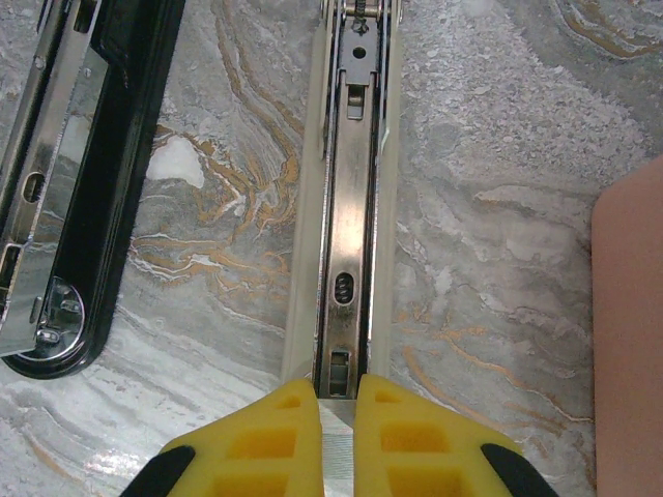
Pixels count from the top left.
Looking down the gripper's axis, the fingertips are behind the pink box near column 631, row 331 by 2.5 cm.
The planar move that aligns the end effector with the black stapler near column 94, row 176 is 8.1 cm left and 3.6 cm up.
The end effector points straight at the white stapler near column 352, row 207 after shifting 0.5 cm right and 3.4 cm up.
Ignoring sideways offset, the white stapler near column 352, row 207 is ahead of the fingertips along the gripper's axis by 3.9 cm.
